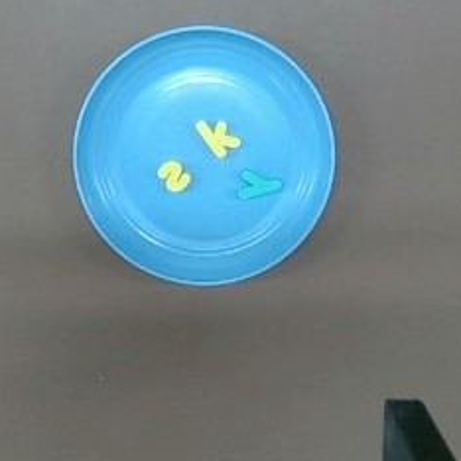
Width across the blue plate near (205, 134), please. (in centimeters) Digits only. 19.6
